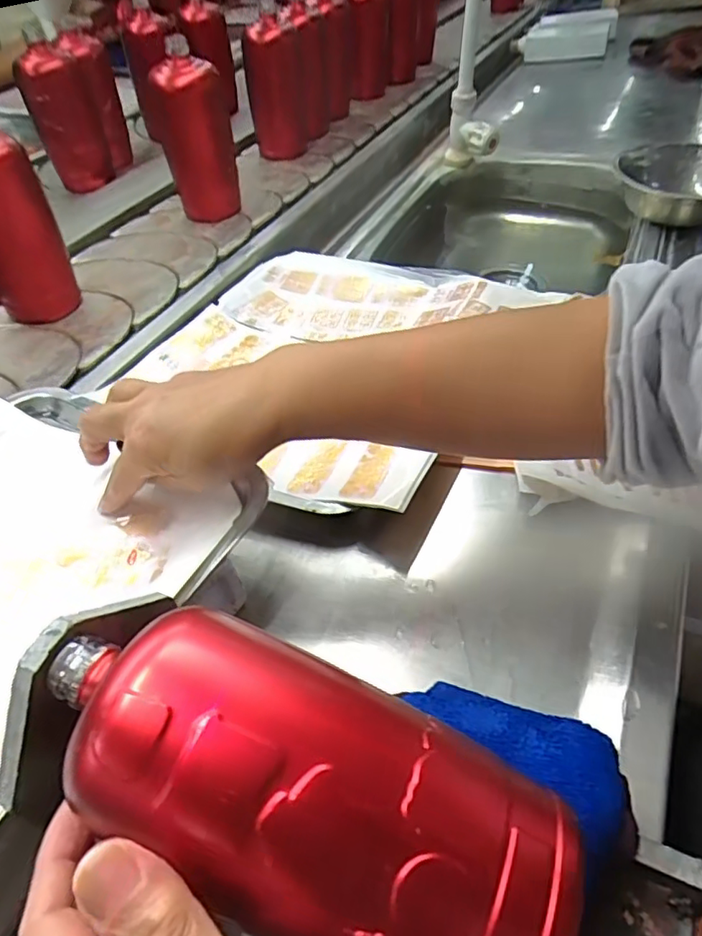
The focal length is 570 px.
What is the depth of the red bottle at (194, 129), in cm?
72.4
